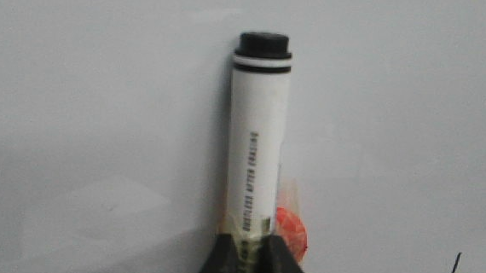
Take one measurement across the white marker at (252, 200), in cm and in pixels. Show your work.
Actual size ≈ 1.2 cm
Endpoints: (227, 198), (274, 202)
Apparent size = √((274 − 227)² + (202 − 198)²) = 47 px
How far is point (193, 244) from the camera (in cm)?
13.2
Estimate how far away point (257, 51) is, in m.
0.094
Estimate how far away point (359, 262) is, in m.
0.173
